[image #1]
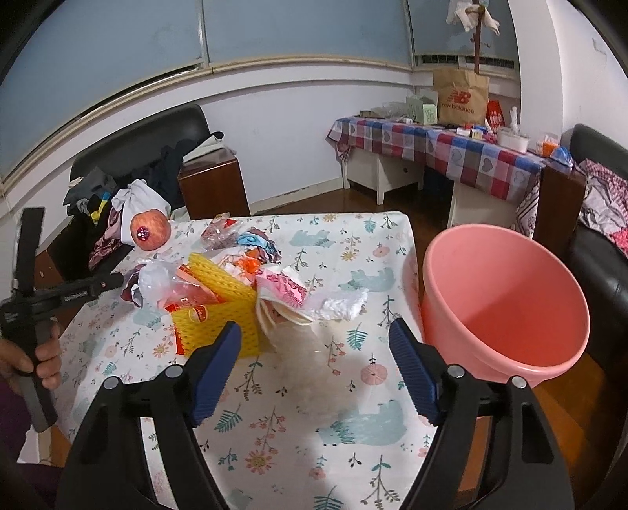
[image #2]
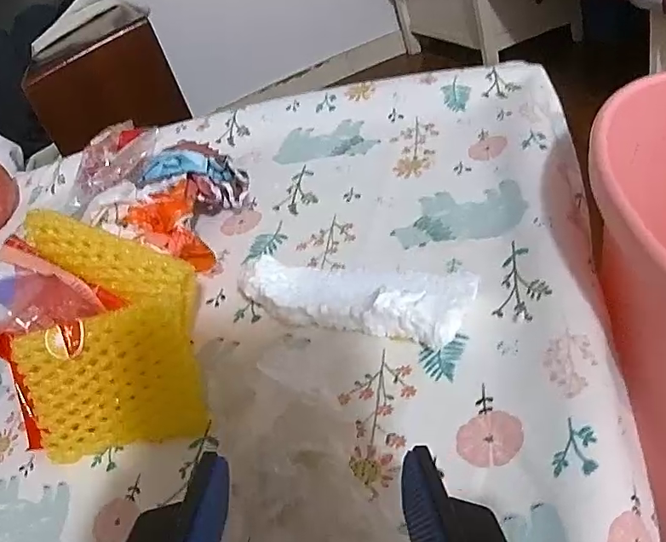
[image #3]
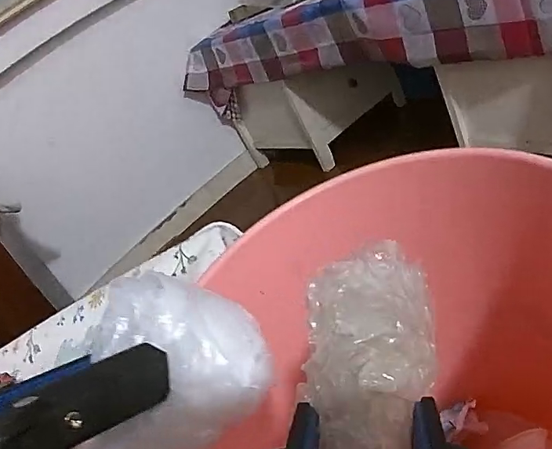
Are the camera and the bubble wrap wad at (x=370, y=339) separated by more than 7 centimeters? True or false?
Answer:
true
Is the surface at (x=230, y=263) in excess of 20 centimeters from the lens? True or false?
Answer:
true
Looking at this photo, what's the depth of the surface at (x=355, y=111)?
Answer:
156.9 centimeters
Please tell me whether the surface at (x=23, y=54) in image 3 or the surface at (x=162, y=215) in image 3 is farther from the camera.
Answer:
the surface at (x=162, y=215) in image 3
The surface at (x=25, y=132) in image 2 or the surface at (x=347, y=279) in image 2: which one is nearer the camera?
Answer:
the surface at (x=347, y=279) in image 2
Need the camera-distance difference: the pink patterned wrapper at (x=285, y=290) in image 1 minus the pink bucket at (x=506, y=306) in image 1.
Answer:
-6.6 centimeters
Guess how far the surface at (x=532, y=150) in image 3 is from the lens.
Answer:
97.4 centimeters
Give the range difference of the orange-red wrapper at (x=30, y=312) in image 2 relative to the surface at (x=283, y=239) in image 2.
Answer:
-7.6 centimeters
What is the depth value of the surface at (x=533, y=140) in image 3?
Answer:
94.8 centimeters
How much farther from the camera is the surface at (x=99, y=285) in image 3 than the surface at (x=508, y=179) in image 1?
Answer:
88.9 centimeters
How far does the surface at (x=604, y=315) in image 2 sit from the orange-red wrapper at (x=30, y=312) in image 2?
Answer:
22.4 centimeters
